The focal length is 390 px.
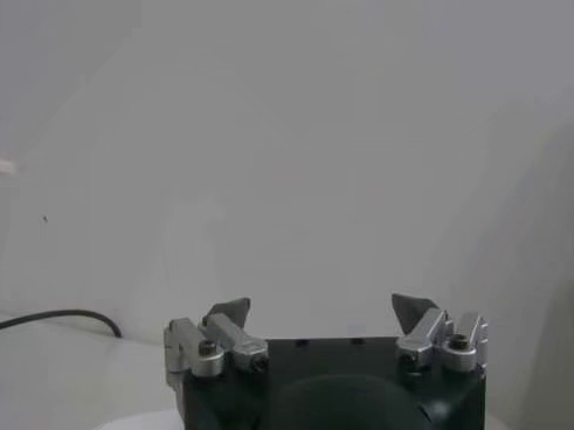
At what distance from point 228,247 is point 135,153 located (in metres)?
0.171

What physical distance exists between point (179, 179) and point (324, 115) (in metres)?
0.206

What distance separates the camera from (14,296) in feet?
1.688

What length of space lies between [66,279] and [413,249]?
1.492ft

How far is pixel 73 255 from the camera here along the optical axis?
51.3cm

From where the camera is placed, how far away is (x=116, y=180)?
0.512 m

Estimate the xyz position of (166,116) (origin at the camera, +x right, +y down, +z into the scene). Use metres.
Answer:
(-0.155, -0.127, 0.511)

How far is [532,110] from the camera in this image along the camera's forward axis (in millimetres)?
502

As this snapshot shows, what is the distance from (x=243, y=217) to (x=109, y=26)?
30.1cm

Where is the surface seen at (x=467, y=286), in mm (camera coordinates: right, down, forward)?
(242, 96, 499)

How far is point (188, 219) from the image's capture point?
0.509m

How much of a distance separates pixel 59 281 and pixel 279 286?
0.286 meters

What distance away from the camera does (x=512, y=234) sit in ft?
1.637

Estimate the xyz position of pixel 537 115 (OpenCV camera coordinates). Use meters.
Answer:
(0.341, -0.136, 0.501)

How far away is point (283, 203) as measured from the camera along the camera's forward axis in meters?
0.505

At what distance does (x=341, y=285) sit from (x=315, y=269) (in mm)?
42

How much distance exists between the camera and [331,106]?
0.505 meters

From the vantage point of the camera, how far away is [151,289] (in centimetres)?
51.0
